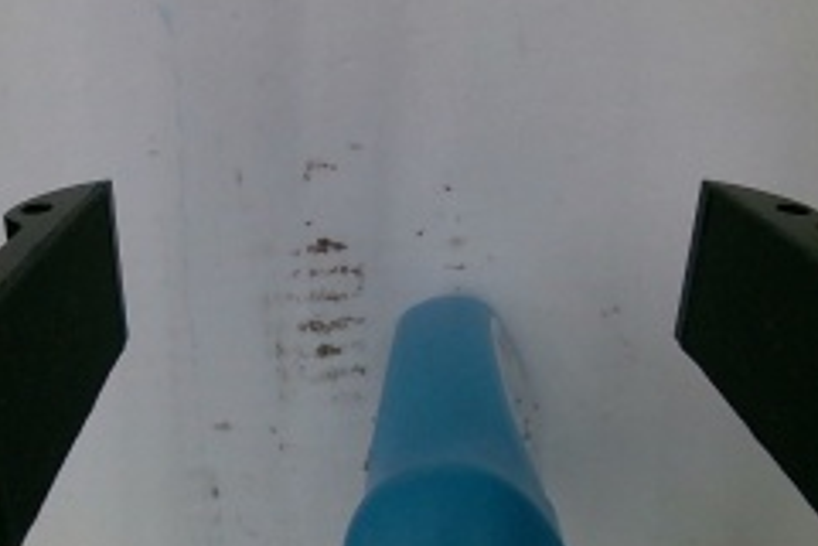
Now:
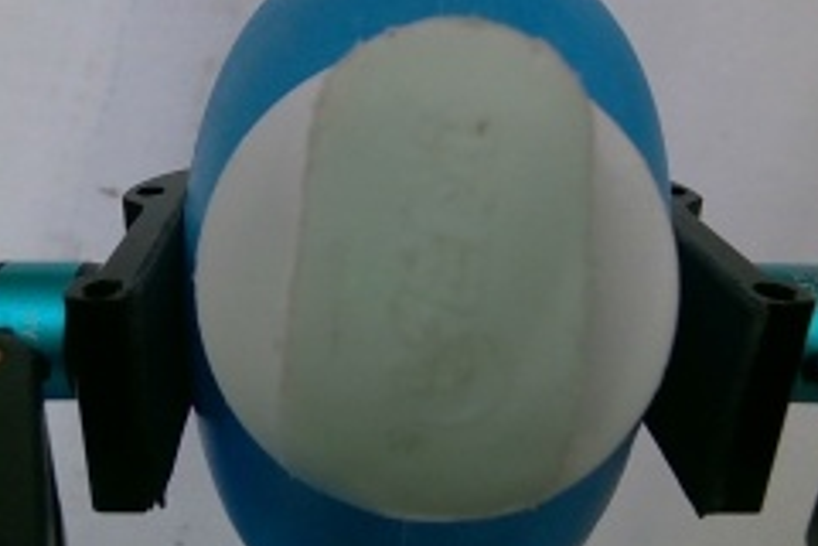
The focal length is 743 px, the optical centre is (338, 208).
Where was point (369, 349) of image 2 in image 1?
out of view
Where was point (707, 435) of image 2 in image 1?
on the gripper
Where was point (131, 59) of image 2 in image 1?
[200, 315]
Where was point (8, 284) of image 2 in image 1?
on the gripper
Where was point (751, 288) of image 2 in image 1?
on the gripper
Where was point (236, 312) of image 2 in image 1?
out of view
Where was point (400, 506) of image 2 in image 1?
out of view
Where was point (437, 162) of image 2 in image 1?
out of view
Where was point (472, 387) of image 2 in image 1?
out of view
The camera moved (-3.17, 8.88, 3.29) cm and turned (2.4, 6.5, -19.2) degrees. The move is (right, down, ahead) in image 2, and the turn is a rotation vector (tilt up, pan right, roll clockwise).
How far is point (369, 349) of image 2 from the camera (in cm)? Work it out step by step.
Same point in image 1: out of view, so can't triangulate
Estimated depth ~ 6.8 cm
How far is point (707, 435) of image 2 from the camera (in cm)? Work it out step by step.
Same point in image 1: it moves with the camera, so can't triangulate
Estimated depth ~ 8.5 cm
